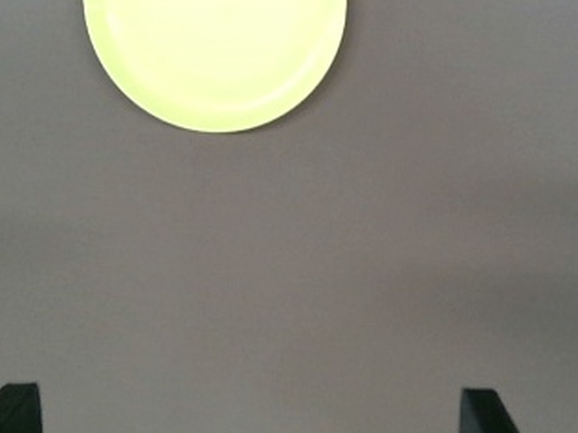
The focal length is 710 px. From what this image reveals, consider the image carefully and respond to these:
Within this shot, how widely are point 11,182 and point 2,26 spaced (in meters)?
0.119

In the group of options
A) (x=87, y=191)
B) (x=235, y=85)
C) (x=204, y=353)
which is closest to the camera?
(x=235, y=85)

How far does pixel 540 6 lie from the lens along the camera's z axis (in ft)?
1.619

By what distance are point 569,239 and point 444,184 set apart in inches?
4.20

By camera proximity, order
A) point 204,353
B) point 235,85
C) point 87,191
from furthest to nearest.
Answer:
point 204,353 > point 87,191 > point 235,85

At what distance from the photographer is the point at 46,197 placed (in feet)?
1.817

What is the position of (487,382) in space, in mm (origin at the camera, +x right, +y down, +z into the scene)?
(160, 133, 582)

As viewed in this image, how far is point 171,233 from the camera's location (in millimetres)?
558

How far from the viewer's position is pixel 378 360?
581 mm

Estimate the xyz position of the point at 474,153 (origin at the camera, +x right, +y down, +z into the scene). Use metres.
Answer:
(0.139, -0.048, 0.527)

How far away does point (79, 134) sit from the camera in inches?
21.17

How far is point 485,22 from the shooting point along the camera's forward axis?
0.499m

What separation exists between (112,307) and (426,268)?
0.820 feet

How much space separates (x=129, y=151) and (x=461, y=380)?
32.0 centimetres

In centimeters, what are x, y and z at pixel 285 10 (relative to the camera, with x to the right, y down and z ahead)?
(-0.2, -14.8, 49.6)

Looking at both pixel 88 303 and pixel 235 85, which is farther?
pixel 88 303

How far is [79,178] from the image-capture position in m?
0.548

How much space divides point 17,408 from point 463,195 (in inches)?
17.32

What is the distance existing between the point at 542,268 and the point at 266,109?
0.246 metres

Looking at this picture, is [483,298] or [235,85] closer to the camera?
[235,85]

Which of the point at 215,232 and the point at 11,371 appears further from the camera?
the point at 11,371

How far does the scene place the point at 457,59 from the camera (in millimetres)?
507

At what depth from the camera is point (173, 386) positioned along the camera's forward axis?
59.7 cm
